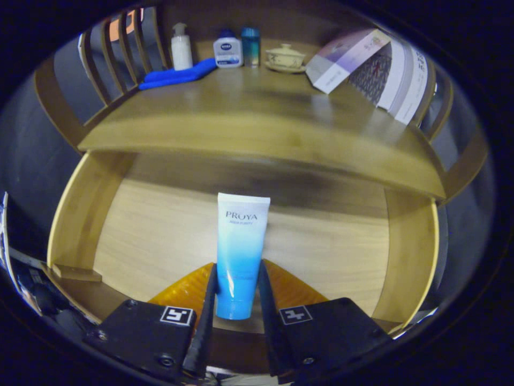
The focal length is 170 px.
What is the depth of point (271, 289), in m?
0.09
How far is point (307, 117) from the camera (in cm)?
15.8
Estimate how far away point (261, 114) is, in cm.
16.1
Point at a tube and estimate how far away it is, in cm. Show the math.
Pixel: (240, 252)
Edges: (216, 255), (261, 260)
Span in the image = √((261 − 216)² + (260 − 255)²) = 45 px
Actual span ≈ 3.3 cm
Distance from the camera = focal length × actual span ÷ span in the image = 170 × 3.3 ÷ 45 = 12.5 cm
